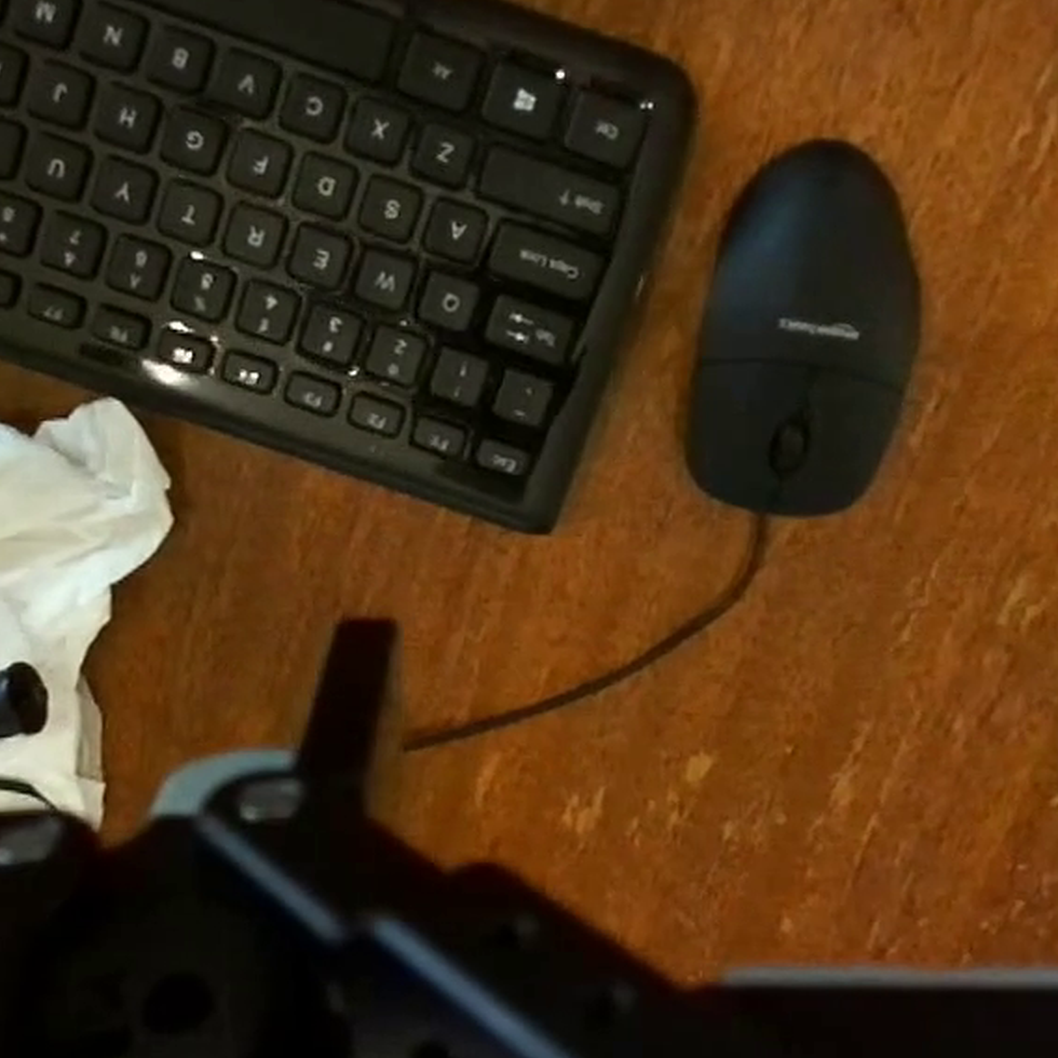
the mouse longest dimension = 10.4 centimetres
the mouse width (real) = 6.0 centimetres
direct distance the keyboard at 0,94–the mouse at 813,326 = 22.8 centimetres
